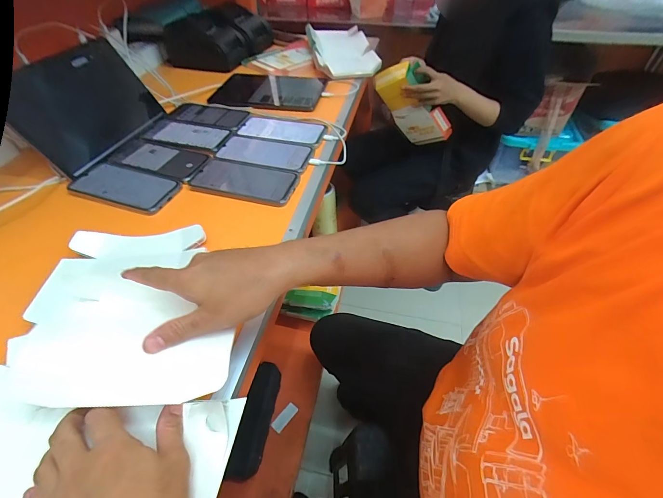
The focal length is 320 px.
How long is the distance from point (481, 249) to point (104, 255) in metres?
0.46

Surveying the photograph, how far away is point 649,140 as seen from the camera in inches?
7.98

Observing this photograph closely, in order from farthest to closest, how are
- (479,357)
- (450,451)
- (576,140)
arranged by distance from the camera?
(576,140), (479,357), (450,451)

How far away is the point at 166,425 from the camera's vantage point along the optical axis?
0.28 meters

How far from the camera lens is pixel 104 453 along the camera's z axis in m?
0.23

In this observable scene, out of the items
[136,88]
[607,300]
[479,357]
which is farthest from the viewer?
[136,88]

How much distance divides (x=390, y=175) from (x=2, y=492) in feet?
3.53

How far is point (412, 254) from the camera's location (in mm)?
349

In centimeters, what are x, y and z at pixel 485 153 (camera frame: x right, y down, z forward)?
(50.7, -31.4, 106.6)

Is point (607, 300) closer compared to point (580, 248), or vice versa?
point (607, 300)

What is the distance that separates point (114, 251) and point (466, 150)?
39.98 inches

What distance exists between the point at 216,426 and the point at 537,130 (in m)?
1.77

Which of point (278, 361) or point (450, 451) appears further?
point (278, 361)

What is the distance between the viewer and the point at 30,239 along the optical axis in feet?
1.56

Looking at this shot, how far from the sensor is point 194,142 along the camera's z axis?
62.6 centimetres

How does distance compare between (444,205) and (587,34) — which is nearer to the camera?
(444,205)

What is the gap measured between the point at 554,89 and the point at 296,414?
5.115 feet

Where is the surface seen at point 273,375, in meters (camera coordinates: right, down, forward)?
(-0.167, 0.363, 0.933)

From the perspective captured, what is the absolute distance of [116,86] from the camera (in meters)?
0.61

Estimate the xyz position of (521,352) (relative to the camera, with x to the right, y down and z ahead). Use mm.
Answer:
(150, 82, 257)

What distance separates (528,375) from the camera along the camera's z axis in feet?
0.80

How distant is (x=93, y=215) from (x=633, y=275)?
0.65 meters

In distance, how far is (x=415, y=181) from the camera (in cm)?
112.9
